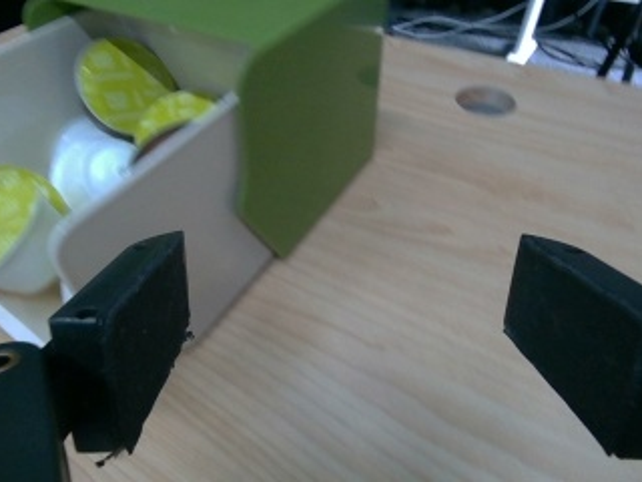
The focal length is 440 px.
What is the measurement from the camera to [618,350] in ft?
0.231

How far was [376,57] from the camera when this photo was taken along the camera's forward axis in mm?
265

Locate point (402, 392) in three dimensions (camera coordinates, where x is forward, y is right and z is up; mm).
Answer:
(206, 38, -71)

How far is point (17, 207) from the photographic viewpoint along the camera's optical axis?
0.178 m

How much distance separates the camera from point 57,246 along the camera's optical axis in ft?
0.418

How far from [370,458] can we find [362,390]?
0.030 metres

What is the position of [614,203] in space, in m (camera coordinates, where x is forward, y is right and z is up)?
(0.291, 0.192, 0.024)

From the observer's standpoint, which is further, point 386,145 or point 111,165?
point 386,145

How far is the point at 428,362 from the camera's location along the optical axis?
8.48 inches

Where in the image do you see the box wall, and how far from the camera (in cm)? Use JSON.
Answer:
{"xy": [171, 189], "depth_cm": 15.8}

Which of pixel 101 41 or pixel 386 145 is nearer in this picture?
pixel 101 41

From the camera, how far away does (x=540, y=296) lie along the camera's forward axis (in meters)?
0.088

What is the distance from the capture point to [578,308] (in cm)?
7.8

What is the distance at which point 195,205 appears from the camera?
0.571 feet

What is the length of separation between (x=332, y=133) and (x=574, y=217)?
16.5 cm

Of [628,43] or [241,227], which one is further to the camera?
[628,43]

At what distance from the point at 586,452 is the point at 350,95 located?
0.686ft

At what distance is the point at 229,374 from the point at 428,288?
117 mm
